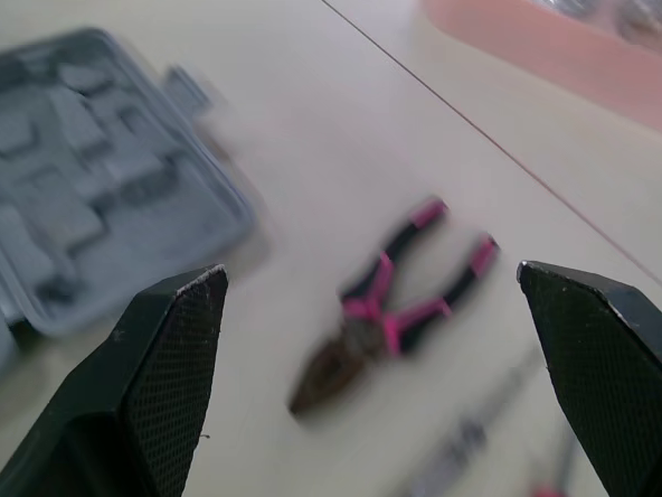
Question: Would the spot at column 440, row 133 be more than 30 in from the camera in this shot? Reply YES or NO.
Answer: NO.

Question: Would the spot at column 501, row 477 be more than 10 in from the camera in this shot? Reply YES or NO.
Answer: NO.

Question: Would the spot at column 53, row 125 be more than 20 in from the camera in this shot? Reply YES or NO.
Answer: NO.

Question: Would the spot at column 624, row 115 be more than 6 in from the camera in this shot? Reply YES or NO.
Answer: YES.

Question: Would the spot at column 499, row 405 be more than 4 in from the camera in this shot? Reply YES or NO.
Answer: YES.

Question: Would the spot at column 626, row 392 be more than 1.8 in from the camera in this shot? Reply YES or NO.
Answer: YES.

